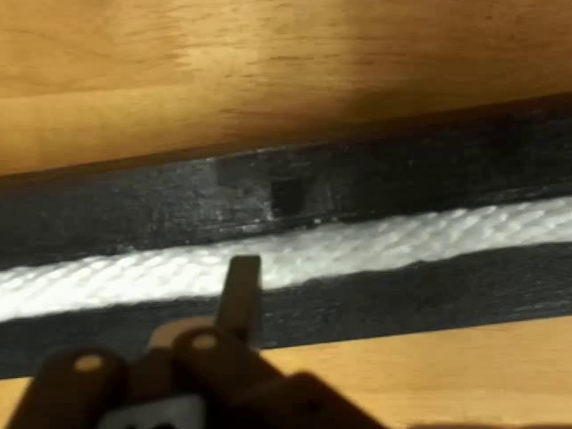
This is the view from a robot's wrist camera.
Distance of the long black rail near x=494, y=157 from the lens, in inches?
7.2in

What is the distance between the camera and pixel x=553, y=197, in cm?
18.6cm

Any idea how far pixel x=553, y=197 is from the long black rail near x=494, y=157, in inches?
0.8in

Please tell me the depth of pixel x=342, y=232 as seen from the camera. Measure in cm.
19.5cm

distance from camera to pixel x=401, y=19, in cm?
22.2cm

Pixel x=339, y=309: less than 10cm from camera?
no

